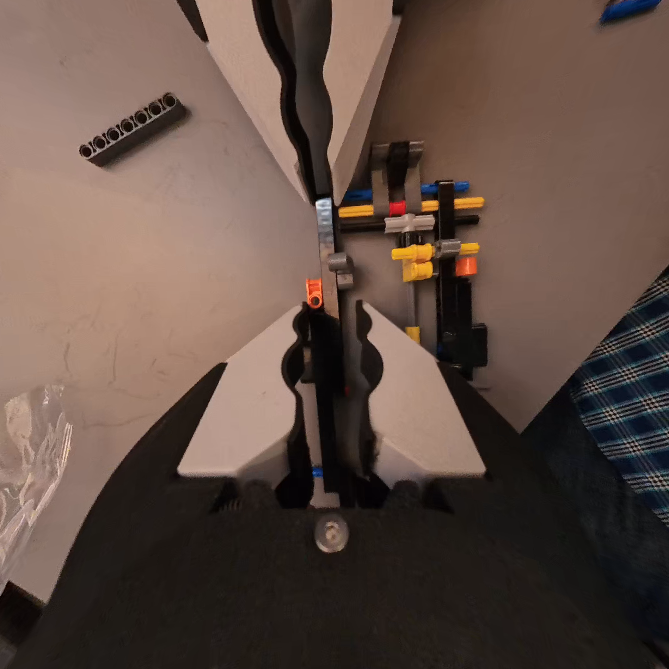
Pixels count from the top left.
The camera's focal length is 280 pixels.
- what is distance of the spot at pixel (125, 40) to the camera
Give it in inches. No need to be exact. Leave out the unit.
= 6
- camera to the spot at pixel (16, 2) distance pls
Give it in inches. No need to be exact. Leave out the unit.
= 5
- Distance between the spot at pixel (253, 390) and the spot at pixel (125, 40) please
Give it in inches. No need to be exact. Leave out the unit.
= 7
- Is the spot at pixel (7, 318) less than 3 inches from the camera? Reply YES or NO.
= NO.
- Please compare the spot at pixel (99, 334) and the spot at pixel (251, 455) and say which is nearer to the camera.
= spot at pixel (251, 455)
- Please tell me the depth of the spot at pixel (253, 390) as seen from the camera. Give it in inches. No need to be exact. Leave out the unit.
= 3
